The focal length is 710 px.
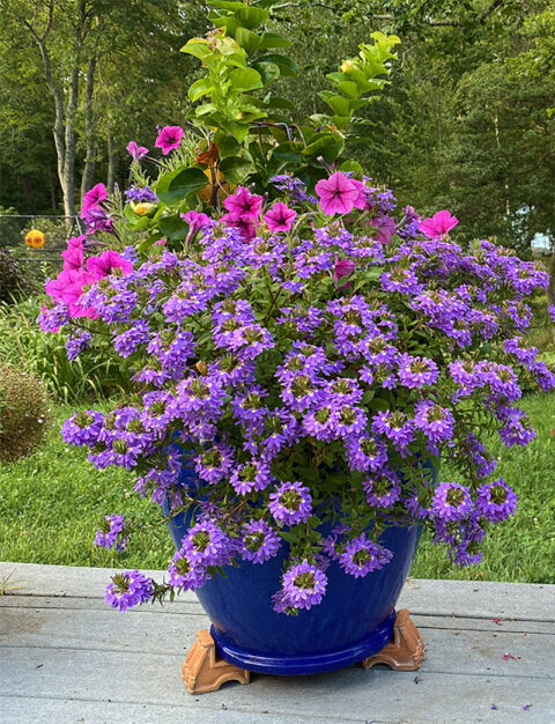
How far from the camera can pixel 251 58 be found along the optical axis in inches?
80.2

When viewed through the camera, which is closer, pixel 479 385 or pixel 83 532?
pixel 479 385

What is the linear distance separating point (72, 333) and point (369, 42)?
13.4 metres

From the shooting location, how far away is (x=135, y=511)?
11.0 feet

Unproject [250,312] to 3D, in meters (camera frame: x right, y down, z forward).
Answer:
(-0.05, -0.09, 1.33)

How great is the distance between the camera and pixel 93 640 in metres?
1.84

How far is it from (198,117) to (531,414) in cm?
418

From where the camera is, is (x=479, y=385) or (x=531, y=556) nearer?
(x=479, y=385)

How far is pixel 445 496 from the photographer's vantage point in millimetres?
1288

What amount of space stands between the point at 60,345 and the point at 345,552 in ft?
15.0

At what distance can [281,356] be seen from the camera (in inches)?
53.6

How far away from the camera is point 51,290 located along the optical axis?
1.61 meters

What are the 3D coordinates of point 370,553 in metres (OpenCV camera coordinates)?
(0.18, 0.36, 1.35)

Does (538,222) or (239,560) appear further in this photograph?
(538,222)

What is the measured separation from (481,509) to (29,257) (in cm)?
1318

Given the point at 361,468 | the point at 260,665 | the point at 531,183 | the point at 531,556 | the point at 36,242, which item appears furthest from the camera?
the point at 36,242

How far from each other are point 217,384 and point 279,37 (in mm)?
1066

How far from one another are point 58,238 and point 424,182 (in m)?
7.29

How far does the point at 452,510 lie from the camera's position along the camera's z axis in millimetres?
1274

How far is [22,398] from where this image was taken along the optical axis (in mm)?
2547

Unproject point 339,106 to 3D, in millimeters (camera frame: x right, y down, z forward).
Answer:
(161, -663, 1842)

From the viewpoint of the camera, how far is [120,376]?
17.9 feet

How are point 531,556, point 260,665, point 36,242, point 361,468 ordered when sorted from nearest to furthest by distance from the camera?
point 361,468
point 260,665
point 531,556
point 36,242
